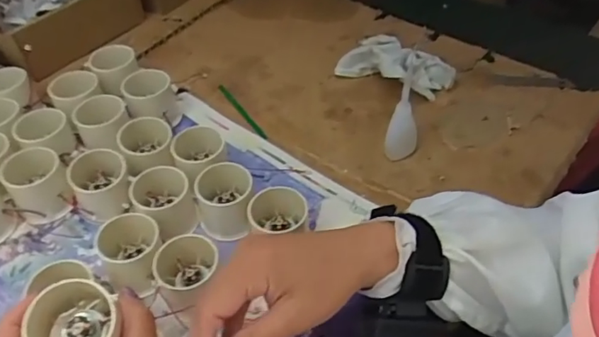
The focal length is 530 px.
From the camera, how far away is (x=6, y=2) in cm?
63.7

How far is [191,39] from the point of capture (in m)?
0.72

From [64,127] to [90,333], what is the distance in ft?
0.88

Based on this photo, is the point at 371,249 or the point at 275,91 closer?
the point at 371,249

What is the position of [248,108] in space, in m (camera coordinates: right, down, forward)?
(-0.060, -0.070, 0.626)

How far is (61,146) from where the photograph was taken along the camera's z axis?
0.53m

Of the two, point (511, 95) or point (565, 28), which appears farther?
point (565, 28)

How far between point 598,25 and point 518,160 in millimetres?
806

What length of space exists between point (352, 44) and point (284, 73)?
111mm

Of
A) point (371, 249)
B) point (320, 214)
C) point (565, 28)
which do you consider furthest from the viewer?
point (565, 28)

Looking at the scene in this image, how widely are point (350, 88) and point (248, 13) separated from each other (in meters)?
0.23

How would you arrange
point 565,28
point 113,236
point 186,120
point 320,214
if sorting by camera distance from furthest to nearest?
1. point 565,28
2. point 186,120
3. point 320,214
4. point 113,236

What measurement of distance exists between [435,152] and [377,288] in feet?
0.78

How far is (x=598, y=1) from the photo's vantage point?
116.7cm

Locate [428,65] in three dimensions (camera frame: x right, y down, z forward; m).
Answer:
(0.154, -0.122, 0.633)

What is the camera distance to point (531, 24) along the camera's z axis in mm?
1142

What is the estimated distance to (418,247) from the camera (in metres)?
0.36

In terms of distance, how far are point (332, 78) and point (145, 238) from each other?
0.30 metres

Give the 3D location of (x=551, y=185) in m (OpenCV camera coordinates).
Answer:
(0.248, 0.016, 0.524)

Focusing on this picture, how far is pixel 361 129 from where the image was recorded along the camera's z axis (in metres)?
0.59

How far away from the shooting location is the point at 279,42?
712mm

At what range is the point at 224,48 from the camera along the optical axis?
708 mm
